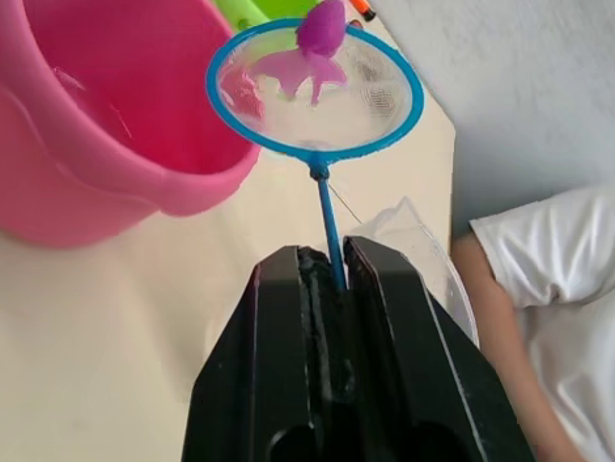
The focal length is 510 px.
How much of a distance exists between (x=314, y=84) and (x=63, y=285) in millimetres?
136

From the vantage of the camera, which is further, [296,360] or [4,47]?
[4,47]

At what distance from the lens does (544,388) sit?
2.413ft

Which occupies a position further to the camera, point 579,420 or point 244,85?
point 579,420

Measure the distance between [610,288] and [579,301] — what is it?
0.151 ft

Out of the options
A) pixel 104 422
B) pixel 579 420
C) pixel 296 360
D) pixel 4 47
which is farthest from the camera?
pixel 579 420

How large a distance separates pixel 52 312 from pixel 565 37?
79.8cm

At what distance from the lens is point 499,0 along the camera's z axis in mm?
740

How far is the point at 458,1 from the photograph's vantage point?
758 millimetres

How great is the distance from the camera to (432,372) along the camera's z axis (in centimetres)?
6.2

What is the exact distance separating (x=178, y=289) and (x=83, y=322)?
5.6 cm

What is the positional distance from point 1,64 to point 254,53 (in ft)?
0.28

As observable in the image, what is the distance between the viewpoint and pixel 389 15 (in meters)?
0.80

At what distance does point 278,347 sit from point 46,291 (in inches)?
7.14

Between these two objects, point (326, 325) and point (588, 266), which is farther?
point (588, 266)

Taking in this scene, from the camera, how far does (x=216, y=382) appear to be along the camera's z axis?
6.5 cm

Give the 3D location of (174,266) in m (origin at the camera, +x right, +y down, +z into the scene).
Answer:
(-0.070, 0.018, 0.267)

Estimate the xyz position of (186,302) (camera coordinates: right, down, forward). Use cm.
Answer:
(-6.3, 3.7, 26.6)

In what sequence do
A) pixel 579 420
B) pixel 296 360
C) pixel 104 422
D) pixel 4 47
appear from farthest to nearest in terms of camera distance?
pixel 579 420
pixel 104 422
pixel 4 47
pixel 296 360

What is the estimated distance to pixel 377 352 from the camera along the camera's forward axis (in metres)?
0.07

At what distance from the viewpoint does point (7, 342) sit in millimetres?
193

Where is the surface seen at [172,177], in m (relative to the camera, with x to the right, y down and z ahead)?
(-0.048, -0.019, 0.178)

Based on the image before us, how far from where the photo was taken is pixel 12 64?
0.15 meters
